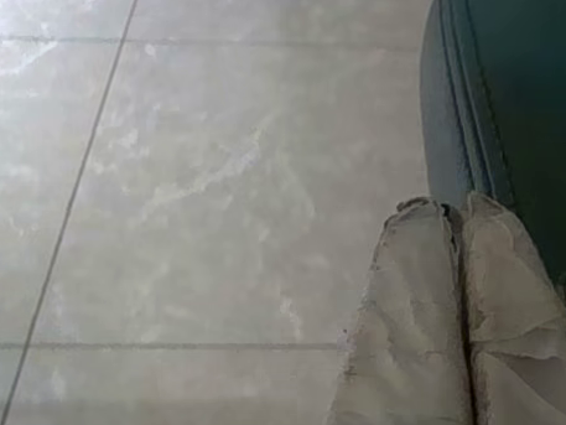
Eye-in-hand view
<question>From where this photo was taken, how far away is the spot at pixel x=377, y=112?</question>
<answer>Roughly 1.175 m.</answer>
<question>From where this photo was taken, how far away is the spot at pixel x=197, y=139?</question>
<answer>Roughly 1.139 m.</answer>
<question>From where this photo was taken, how far away is the spot at pixel x=29, y=114?</question>
<answer>Roughly 1.189 m.</answer>
<question>From where this photo was taken, how far away is the spot at pixel x=289, y=52?</question>
<answer>Roughly 1.285 m.</answer>
<question>From where this photo was taken, how far away is the spot at pixel x=353, y=252?</question>
<answer>Roughly 0.972 m.</answer>
<question>From where this photo was taken, how far away is the spot at pixel x=41, y=148?</question>
<answer>Roughly 1.135 m.</answer>
<question>Let me know the depth of the spot at pixel x=374, y=172.</question>
<answer>1.077 m.</answer>
<question>How far apart, point to point, are the spot at pixel x=353, y=252 and the spot at pixel x=289, y=52?</question>
<answer>~0.437 m</answer>
